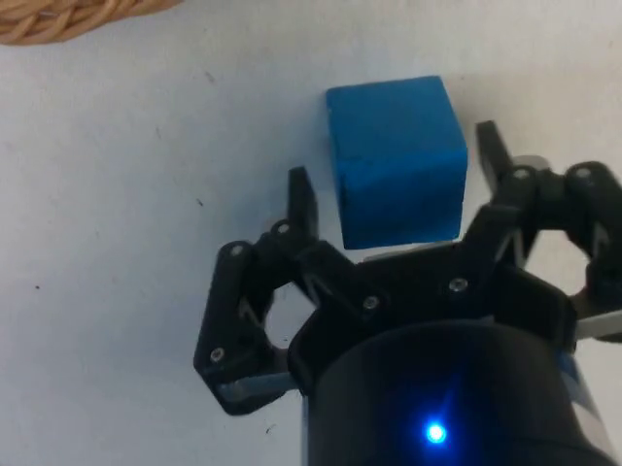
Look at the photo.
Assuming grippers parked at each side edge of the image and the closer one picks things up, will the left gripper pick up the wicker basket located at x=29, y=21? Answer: yes
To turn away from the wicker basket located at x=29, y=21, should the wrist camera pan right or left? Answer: right
